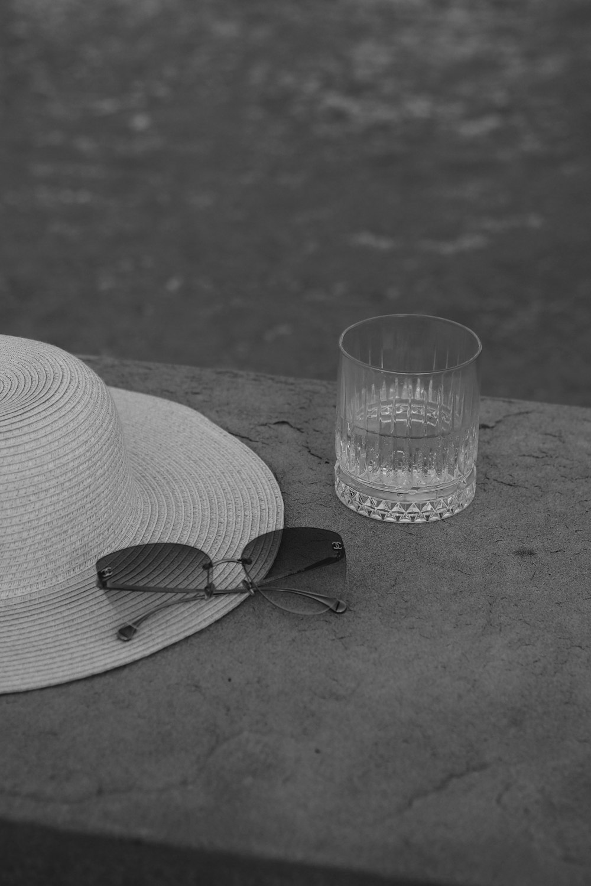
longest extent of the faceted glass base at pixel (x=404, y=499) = 8.0 centimeters.
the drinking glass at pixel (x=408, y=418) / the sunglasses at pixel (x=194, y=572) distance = 16.6 centimeters.
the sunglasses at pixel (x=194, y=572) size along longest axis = 13.8 centimeters.
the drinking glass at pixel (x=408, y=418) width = 8.4 centimeters.
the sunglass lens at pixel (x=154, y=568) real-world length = 6.3 centimeters.
